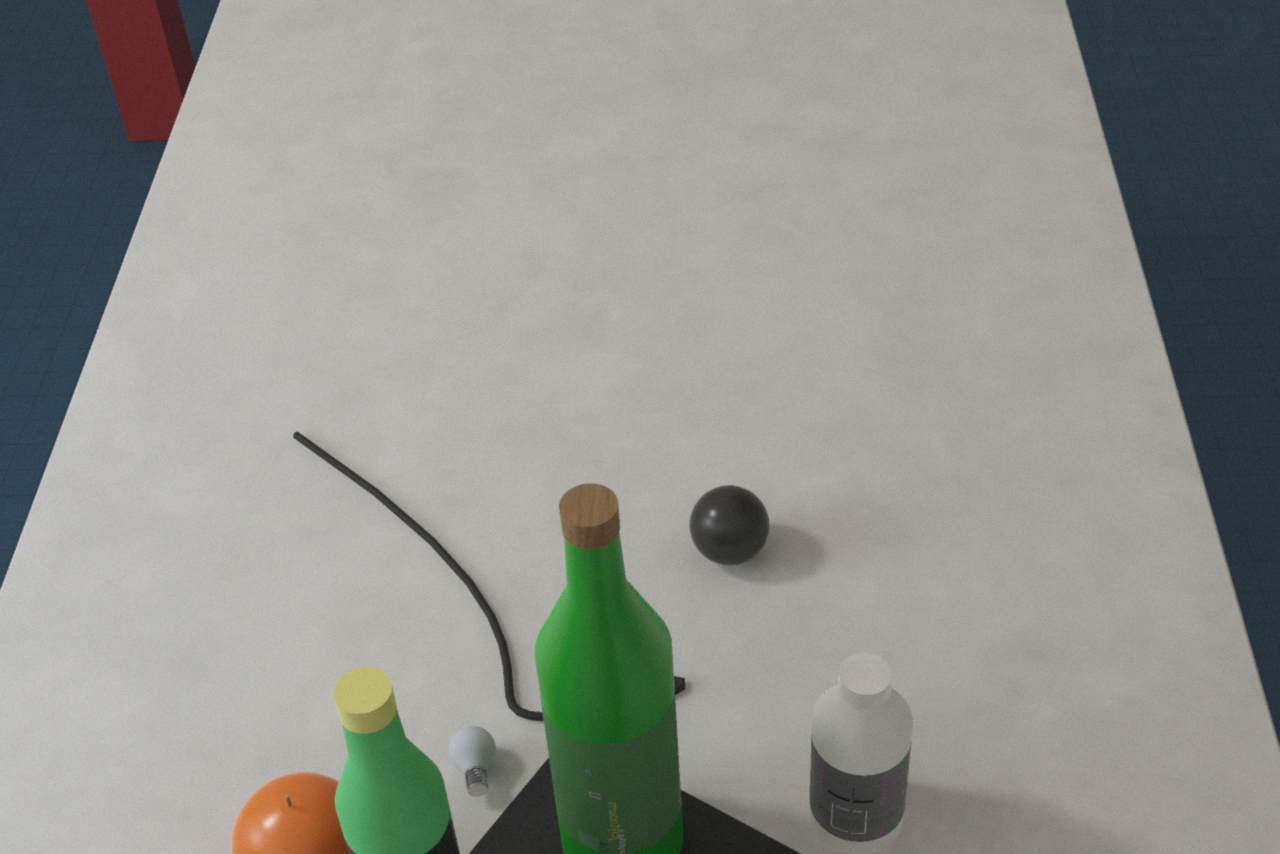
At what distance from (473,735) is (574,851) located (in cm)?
10.7

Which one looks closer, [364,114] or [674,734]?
[674,734]

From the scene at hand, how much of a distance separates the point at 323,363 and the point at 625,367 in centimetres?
24.7

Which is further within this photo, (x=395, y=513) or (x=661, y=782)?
(x=395, y=513)

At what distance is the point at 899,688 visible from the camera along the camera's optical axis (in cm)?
116.2

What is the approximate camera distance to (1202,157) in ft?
9.111

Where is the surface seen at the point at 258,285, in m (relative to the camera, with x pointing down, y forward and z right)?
(-0.121, 1.500, -0.327)

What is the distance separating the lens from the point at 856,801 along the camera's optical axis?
3.389 feet

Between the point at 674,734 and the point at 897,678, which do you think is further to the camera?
the point at 897,678

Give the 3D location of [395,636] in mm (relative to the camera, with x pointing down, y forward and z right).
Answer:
(145, 1215, -170)

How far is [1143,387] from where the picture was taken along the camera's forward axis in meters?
1.356

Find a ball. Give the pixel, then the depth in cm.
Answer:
[729, 525], 120.7 cm

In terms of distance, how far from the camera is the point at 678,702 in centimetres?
116.3

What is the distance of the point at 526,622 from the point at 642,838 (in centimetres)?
23.1

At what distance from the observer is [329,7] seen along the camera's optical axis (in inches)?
71.85

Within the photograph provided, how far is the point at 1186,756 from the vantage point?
111.3 centimetres

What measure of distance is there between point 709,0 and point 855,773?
3.323 feet

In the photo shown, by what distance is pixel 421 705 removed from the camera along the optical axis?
46.11 inches
